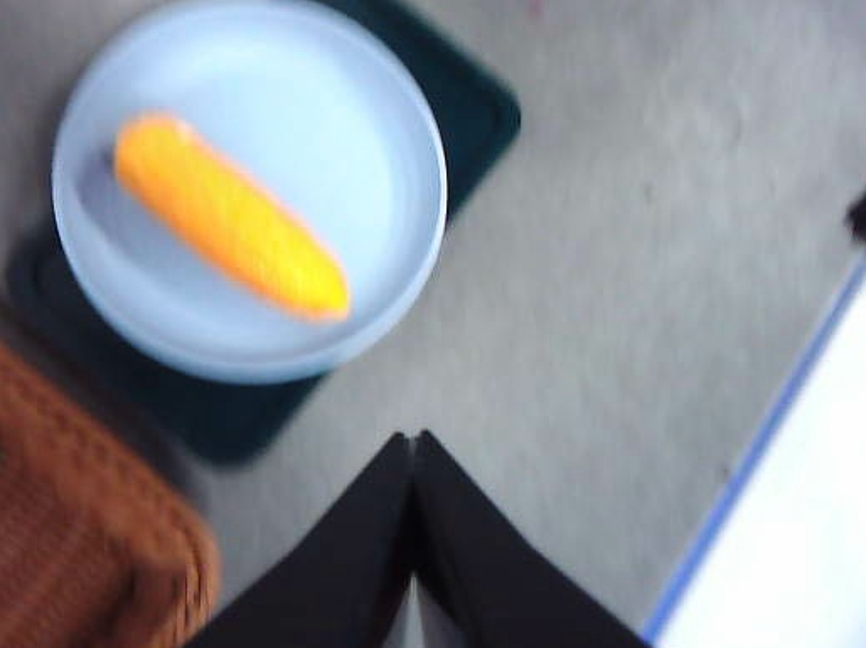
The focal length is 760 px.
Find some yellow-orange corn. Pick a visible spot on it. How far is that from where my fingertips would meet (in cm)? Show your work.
Where the fingertips would meet: at (419, 452), depth ≈ 12.3 cm
Yellow-orange corn: at (182, 179), depth ≈ 38.4 cm
Forward = object depth − fingertip depth = 38.4 − 12.3 = 26.1 cm
Right of the fingertips ≈ -11.7 cm
Down from the fingertips ≈ -7.5 cm
Total distance = √(forward² + right² + down²) = √(26.1² + (-11.7)² + (-7.5)²) = 29.6 cm
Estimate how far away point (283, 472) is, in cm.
39.9
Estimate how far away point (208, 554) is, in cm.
33.0
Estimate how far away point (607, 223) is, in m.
0.461
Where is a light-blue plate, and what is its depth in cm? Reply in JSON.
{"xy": [290, 86], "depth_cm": 45.2}
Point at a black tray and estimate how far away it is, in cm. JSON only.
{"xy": [226, 423], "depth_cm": 39.9}
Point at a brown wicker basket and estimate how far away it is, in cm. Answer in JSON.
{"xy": [61, 554], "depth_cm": 36.8}
